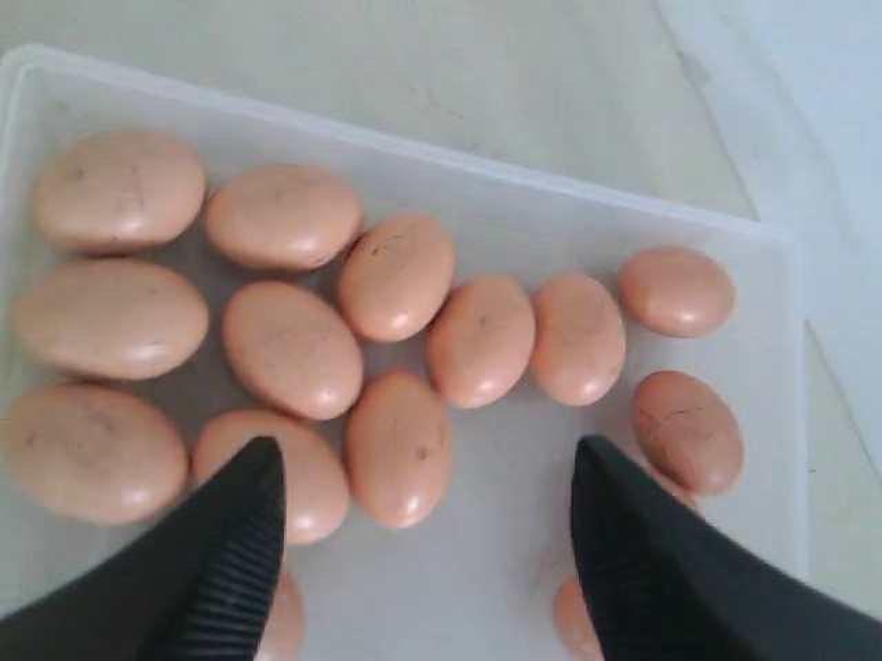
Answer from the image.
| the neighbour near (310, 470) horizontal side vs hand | left |
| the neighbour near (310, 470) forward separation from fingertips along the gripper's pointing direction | 88 millimetres |
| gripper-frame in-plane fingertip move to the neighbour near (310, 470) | 40 millimetres to the left, then 57 millimetres down |
